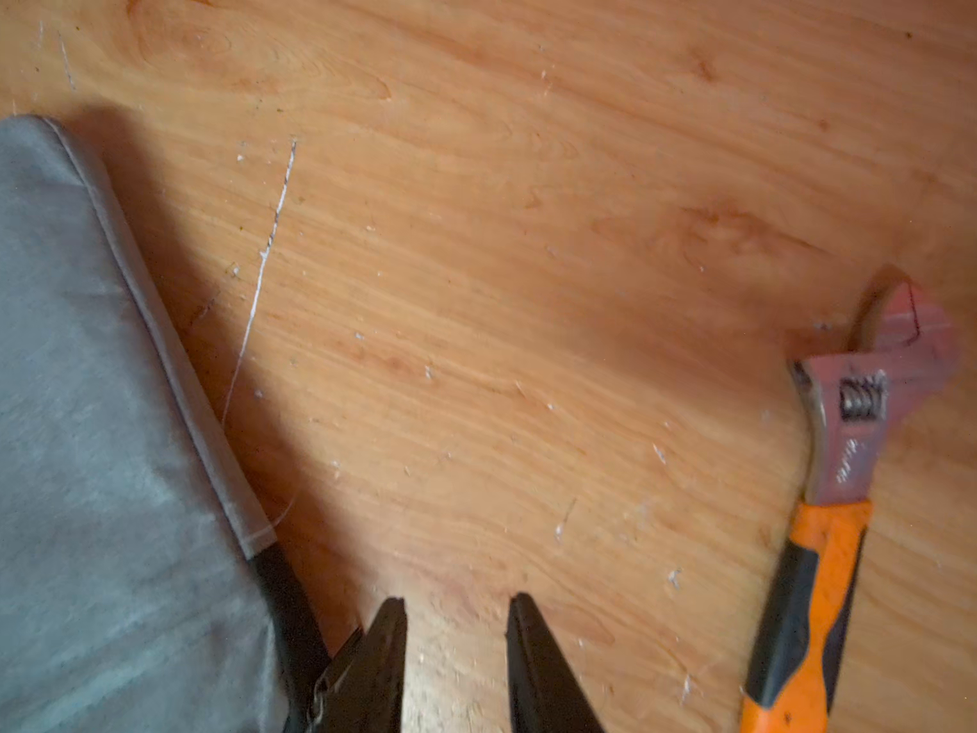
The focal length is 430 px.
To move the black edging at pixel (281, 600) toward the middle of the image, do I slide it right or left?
right

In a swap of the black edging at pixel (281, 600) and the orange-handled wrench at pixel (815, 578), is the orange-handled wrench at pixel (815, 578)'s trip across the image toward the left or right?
left

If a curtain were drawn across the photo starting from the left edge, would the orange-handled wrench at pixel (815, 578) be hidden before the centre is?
no

